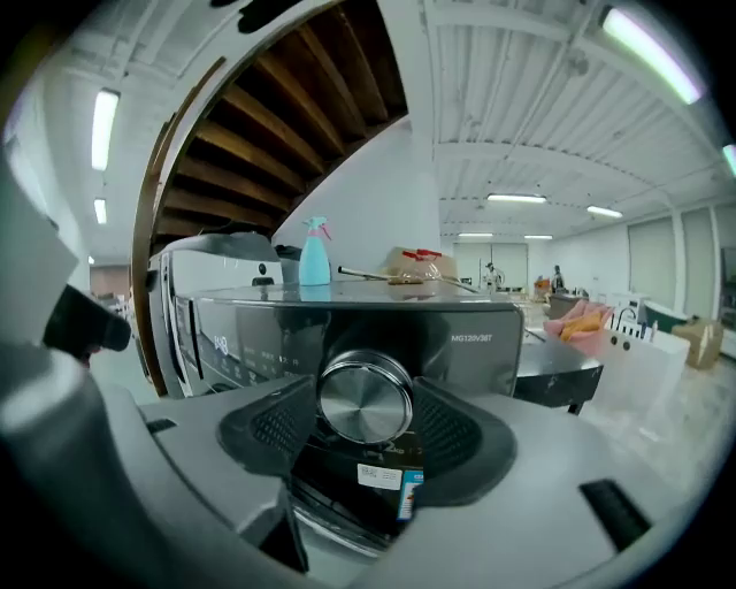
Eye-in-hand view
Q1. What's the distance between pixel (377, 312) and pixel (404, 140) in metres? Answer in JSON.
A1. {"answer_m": 2.1}

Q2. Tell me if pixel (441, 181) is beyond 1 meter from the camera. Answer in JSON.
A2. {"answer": true}

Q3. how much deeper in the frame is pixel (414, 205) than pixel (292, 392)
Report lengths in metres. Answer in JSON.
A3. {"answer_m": 1.5}

